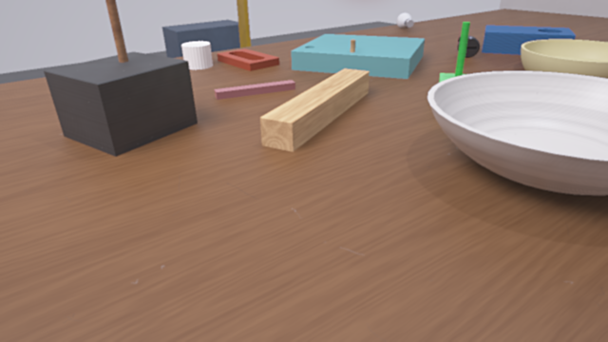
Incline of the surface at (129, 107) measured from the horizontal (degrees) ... 90
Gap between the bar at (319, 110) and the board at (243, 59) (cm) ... 11.6
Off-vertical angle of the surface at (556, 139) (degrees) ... 88
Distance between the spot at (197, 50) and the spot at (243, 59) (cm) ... 4.9
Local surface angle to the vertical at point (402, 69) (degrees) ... 0
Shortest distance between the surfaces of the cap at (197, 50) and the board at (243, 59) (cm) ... 1.4
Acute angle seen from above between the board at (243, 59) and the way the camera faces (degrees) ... 40
